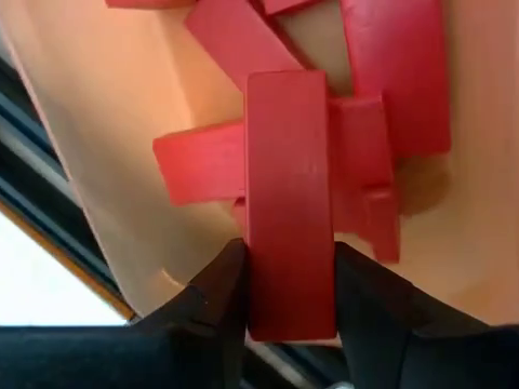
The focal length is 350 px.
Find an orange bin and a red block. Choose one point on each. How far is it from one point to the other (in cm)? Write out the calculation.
Orange bin: pixel (128, 84), depth ~ 15.0 cm
Red block: pixel (289, 187), depth ~ 9.1 cm
Offset across the image ~ 7.9 cm
Depth offset = 15.0 - 9.1 = 5.9 cm
Straight-line distance = sqrt(offset across the image**2 + depth offset**2) = sqrt(7.9**2 + 5.9**2) = 9.9 cm
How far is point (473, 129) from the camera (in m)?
0.13
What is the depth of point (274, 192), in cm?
9.1
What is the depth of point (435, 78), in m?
0.11
